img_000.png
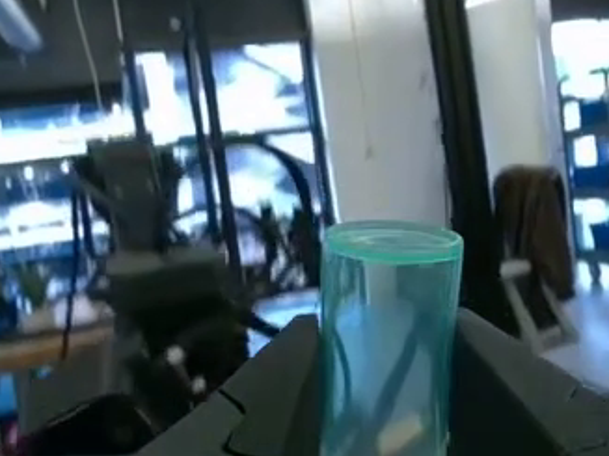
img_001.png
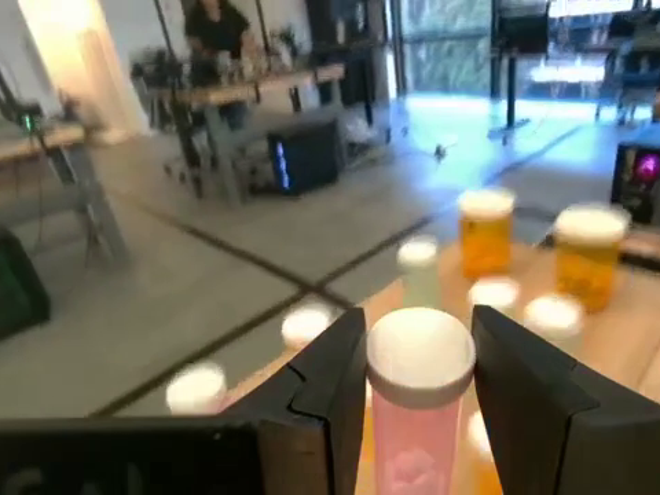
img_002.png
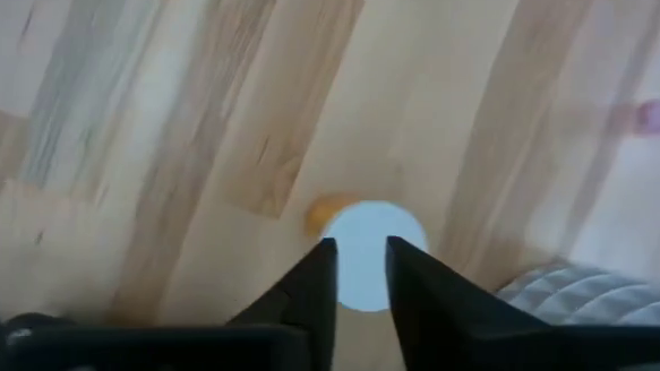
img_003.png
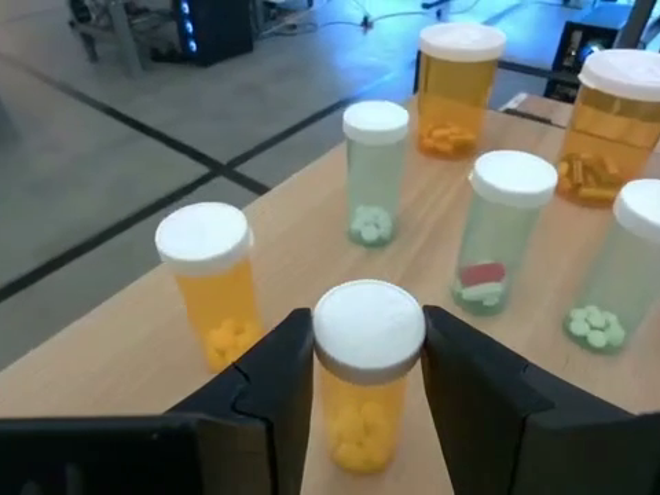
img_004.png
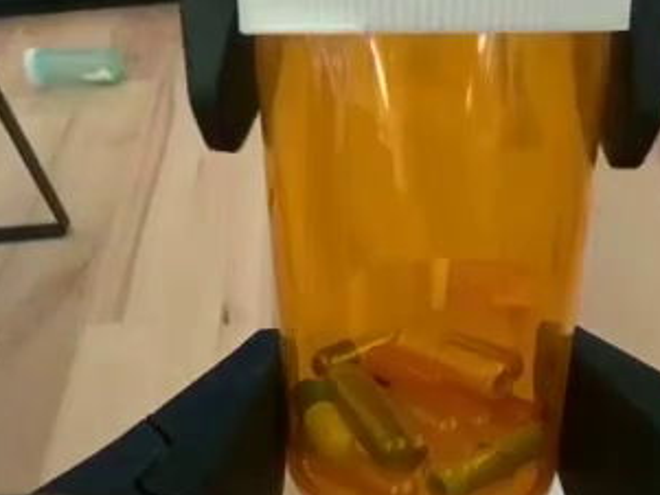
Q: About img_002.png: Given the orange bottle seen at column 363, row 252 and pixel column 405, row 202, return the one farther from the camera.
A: pixel column 405, row 202
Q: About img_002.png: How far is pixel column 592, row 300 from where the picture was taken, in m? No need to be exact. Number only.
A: 0.2
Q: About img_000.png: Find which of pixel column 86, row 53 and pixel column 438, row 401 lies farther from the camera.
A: pixel column 86, row 53
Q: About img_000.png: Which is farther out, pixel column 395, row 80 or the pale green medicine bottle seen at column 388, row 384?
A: pixel column 395, row 80
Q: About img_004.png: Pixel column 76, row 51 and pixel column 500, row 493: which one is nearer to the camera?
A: pixel column 500, row 493
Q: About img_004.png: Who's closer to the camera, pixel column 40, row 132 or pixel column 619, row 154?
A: pixel column 619, row 154
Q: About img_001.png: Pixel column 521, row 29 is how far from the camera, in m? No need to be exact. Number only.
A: 3.6
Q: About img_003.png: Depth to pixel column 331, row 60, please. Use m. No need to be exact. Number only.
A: 3.0
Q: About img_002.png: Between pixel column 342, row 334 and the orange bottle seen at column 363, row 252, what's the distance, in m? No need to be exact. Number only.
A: 0.1
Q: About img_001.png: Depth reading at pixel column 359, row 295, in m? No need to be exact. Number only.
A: 2.1
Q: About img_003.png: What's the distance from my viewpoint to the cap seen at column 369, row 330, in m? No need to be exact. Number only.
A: 0.1
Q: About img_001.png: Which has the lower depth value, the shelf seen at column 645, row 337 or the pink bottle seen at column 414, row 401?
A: pink bottle
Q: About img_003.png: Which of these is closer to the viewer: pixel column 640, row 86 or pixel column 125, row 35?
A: pixel column 640, row 86
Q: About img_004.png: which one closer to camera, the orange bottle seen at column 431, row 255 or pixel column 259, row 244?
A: orange bottle seen at column 431, row 255
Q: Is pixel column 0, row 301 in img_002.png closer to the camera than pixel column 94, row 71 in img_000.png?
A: Yes
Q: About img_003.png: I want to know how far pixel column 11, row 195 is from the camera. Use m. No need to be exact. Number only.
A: 1.8
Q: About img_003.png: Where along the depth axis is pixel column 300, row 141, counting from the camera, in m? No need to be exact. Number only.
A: 2.2
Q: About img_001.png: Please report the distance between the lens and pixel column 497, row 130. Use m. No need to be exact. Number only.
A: 4.2
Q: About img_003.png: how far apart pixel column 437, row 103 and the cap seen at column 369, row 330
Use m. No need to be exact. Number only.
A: 0.2
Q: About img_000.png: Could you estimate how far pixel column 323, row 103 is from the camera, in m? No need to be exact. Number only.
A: 4.7
